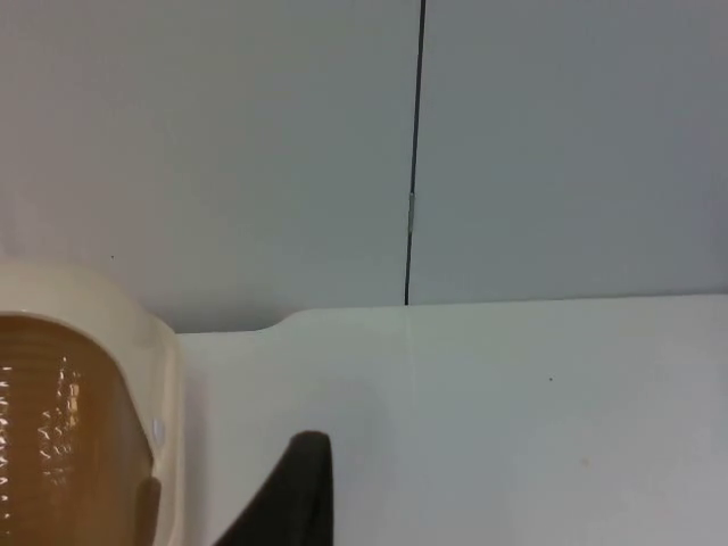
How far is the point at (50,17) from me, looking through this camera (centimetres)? About 49.8 centimetres.
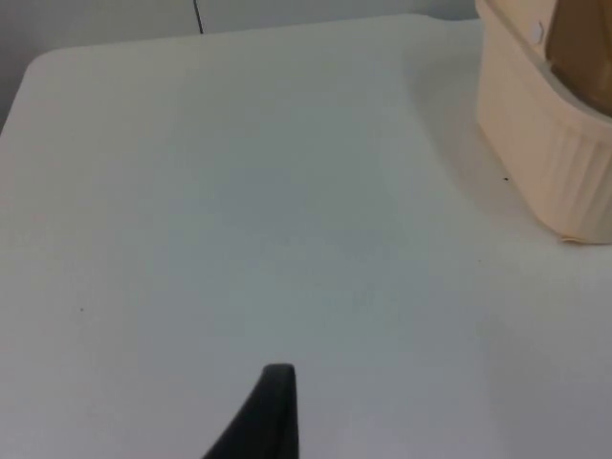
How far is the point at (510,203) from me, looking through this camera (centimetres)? About 52.3 centimetres.
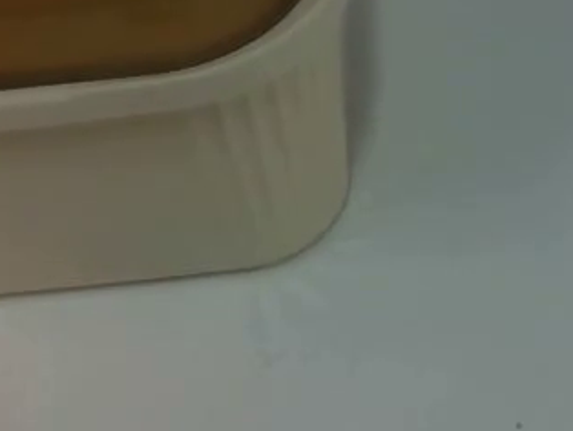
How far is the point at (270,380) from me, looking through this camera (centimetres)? About 47.4 centimetres.
